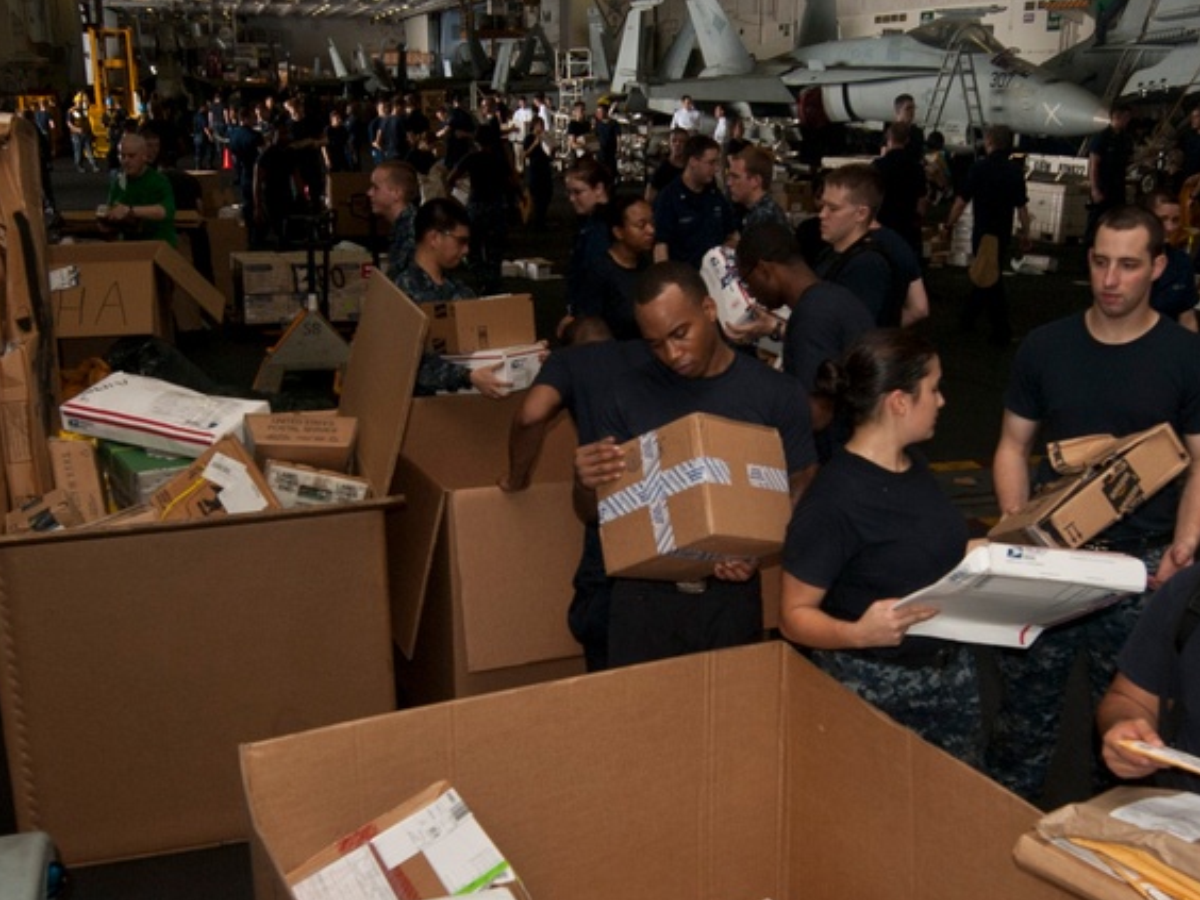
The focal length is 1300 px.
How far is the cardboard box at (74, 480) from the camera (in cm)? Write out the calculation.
Endpoints: (68, 435), (88, 523)
Actual size ~ 27.7 cm
Apparent size = sqrt((88 - 68)**2 + (523 - 435)**2) = 90 px
Distance = focal length * actual size / apparent size = 1300 * 27.7 / 90 = 400.1 cm
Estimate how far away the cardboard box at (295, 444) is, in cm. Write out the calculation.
Endpoints: (245, 427), (357, 444)
Actual size ~ 36.8 cm
Apparent size = sqrt((357 - 245)**2 + (444 - 427)**2) = 113 px
Distance = focal length * actual size / apparent size = 1300 * 36.8 / 113 = 423.4 cm
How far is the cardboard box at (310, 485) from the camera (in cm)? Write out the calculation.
Endpoints: (265, 478), (369, 494)
Actual size ~ 31.6 cm
Apparent size = sqrt((369 - 265)**2 + (494 - 478)**2) = 105 px
Distance = focal length * actual size / apparent size = 1300 * 31.6 / 105 = 391.2 cm
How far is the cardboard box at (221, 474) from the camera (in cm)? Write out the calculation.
Endpoints: (148, 505), (272, 492)
Actual size ~ 36.4 cm
Apparent size = sqrt((272 - 148)**2 + (505 - 492)**2) = 125 px
Distance = focal length * actual size / apparent size = 1300 * 36.4 / 125 = 378.6 cm
